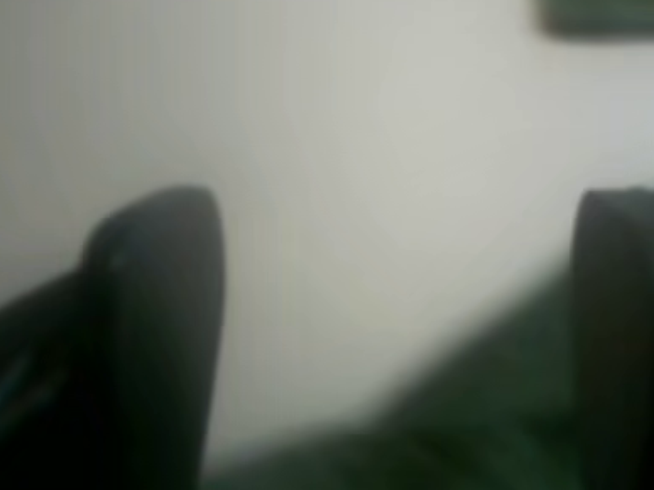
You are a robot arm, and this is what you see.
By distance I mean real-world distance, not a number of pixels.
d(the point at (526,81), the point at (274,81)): 3.2 inches
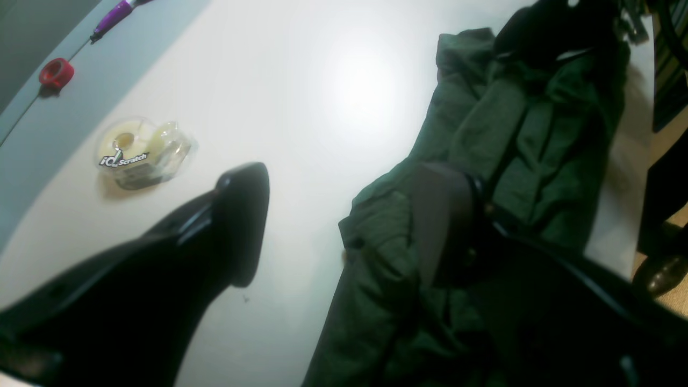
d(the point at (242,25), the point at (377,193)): 12.6 inches
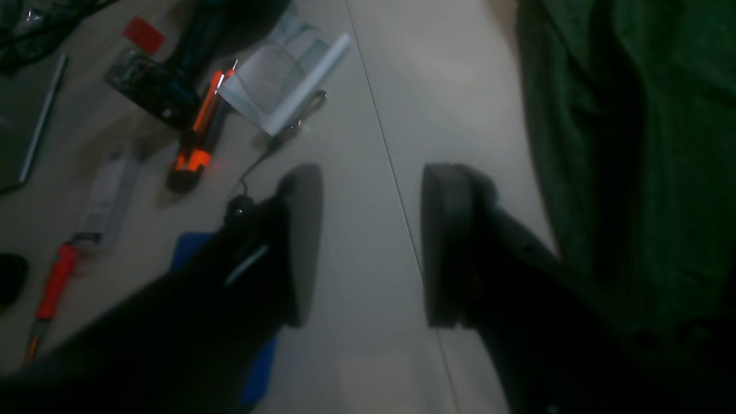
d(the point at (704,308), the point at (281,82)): 15.1 inches
